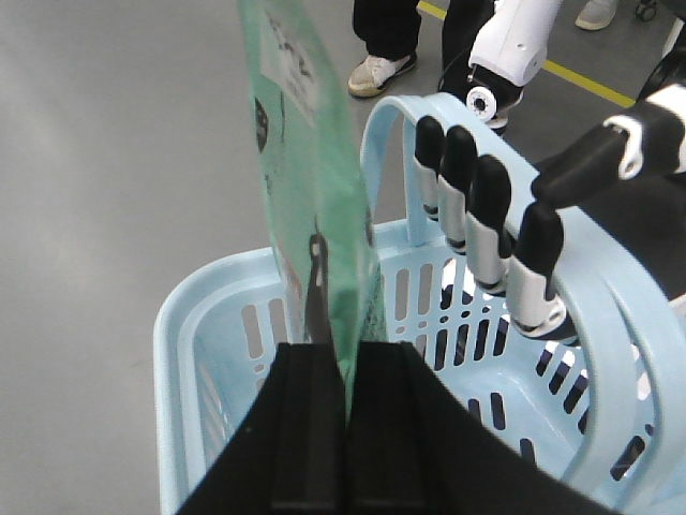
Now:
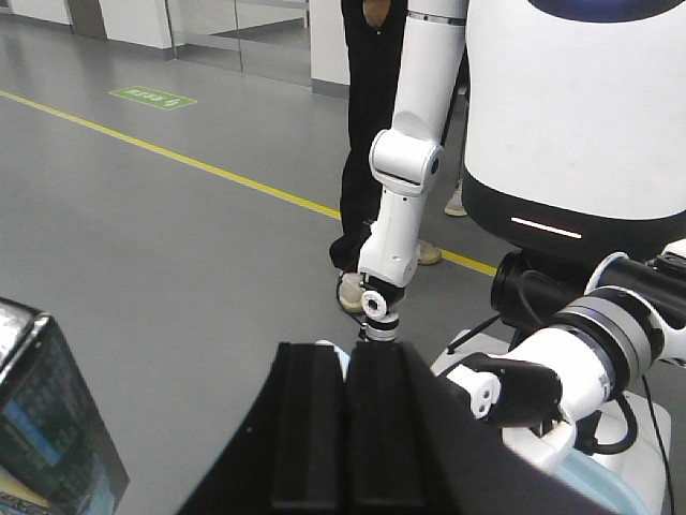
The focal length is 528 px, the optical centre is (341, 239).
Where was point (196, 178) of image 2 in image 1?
out of view
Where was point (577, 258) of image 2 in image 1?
out of view
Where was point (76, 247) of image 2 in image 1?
[167, 26]
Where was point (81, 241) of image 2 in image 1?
[172, 20]
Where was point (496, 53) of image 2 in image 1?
out of view
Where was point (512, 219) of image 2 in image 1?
out of view
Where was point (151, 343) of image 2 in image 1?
[236, 134]
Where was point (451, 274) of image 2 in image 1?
[567, 97]
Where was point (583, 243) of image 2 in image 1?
out of view
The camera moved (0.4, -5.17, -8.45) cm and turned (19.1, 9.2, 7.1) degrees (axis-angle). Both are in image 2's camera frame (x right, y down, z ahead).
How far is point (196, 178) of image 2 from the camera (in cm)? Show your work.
Same point in image 1: out of view, so can't triangulate
Depth ≈ 267.2 cm
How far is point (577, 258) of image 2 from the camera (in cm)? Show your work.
Same point in image 1: out of view, so can't triangulate
Depth ≈ 58.8 cm
